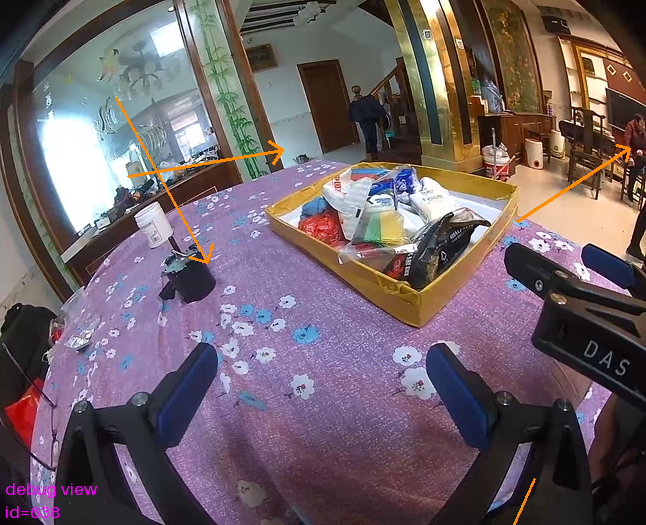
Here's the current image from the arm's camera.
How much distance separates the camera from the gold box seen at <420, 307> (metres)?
0.168 m

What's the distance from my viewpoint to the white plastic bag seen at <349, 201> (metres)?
0.270 m

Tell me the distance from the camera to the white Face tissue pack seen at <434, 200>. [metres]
0.280 m

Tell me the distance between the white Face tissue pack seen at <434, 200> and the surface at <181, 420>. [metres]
0.320 m

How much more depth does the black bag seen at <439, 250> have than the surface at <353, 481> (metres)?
0.099 m

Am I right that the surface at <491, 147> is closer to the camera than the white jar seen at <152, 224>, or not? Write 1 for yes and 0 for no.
0

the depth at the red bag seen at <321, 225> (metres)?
0.306 m

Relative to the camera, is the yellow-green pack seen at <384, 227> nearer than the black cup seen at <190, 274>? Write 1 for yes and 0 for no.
1

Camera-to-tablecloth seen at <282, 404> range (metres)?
0.162 m

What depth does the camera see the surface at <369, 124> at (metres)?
2.786 m

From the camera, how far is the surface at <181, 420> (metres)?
0.064 m

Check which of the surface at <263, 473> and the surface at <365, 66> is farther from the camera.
the surface at <365, 66>

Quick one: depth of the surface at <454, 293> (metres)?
0.194 m

